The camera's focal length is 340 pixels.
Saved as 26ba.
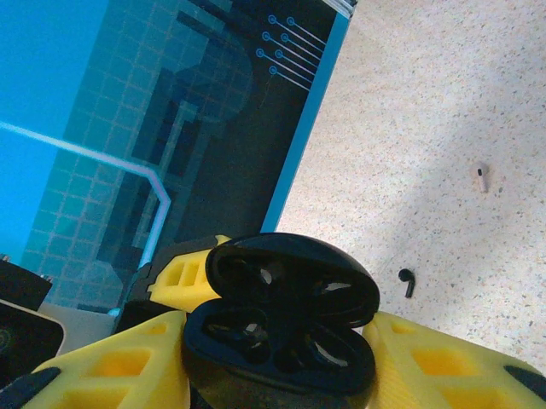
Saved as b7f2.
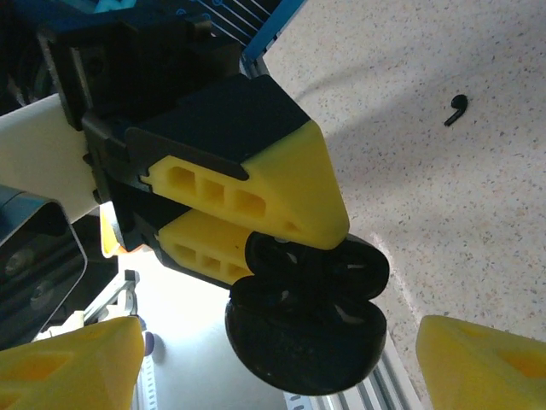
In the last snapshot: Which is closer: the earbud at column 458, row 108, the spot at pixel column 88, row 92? The spot at pixel column 88, row 92.
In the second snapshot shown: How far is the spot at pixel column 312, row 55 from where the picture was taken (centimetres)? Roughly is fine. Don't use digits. Fifty-one centimetres.
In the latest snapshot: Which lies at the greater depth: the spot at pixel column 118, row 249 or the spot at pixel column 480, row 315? The spot at pixel column 118, row 249.
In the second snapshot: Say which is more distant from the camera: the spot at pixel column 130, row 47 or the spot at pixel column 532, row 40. The spot at pixel column 532, row 40.
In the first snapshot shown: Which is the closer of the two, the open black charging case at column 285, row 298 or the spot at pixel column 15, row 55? The open black charging case at column 285, row 298.
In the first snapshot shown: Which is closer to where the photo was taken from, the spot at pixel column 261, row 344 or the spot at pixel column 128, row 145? The spot at pixel column 261, row 344.
